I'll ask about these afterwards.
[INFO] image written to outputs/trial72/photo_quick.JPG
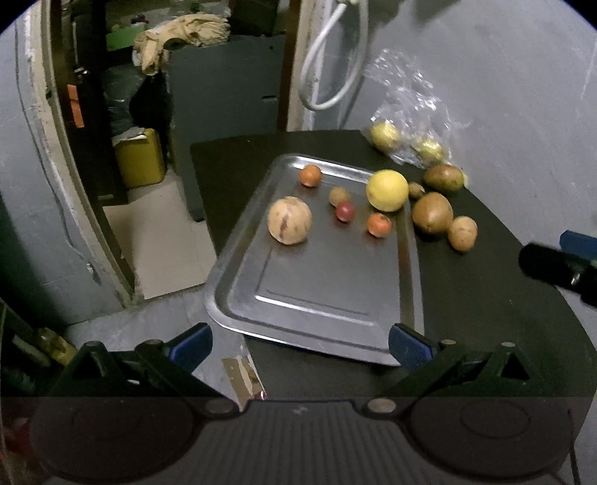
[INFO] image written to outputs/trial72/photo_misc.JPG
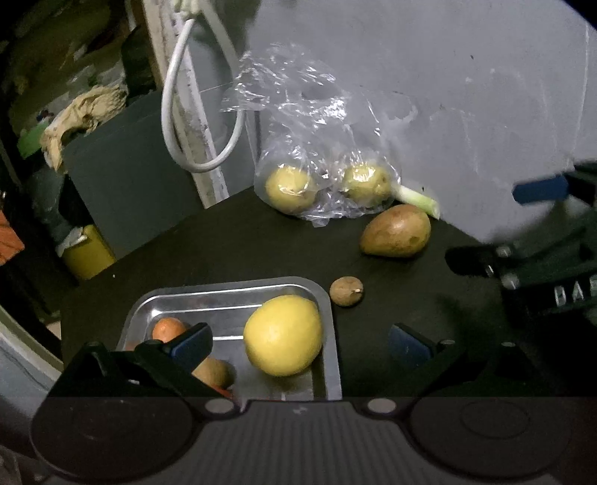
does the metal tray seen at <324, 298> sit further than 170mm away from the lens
yes
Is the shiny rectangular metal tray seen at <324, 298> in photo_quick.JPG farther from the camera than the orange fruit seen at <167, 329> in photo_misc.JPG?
yes
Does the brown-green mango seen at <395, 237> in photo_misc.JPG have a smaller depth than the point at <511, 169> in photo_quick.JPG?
yes
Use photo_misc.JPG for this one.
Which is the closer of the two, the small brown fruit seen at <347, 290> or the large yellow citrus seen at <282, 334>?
large yellow citrus
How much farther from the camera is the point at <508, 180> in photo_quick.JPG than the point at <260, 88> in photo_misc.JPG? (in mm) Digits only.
85
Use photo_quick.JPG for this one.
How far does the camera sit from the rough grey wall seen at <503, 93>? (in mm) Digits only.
324
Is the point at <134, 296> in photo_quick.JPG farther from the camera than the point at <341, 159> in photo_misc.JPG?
yes
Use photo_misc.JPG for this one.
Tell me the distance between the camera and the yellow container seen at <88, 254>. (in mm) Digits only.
1175
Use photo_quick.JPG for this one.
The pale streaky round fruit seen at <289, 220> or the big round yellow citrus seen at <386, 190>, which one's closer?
pale streaky round fruit
